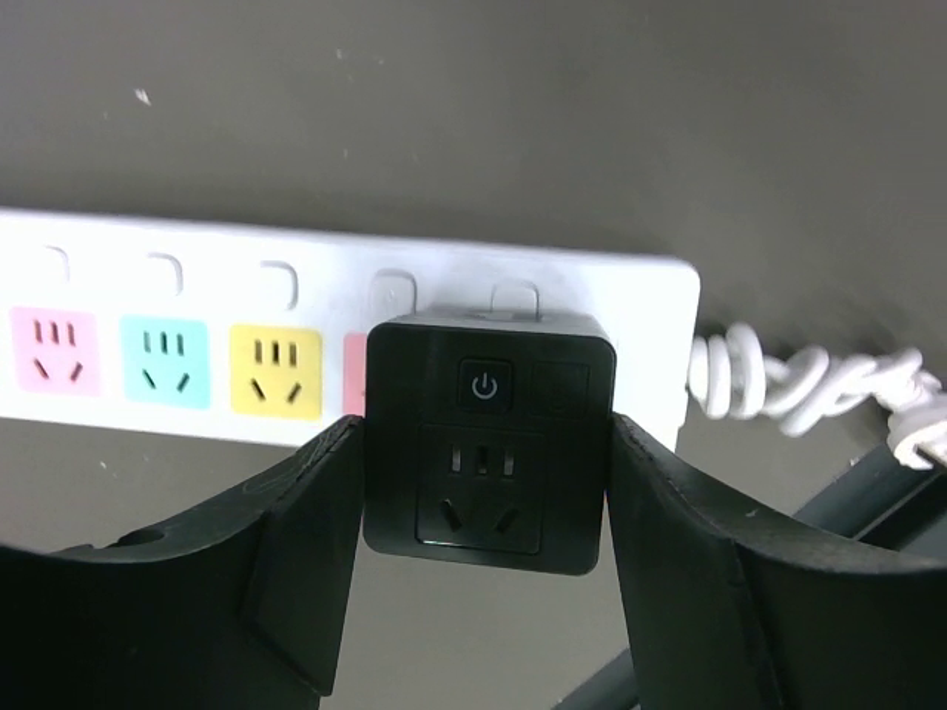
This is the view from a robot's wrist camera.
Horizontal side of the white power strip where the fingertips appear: right
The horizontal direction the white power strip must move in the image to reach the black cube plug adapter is right.
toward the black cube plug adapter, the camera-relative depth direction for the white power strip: closer
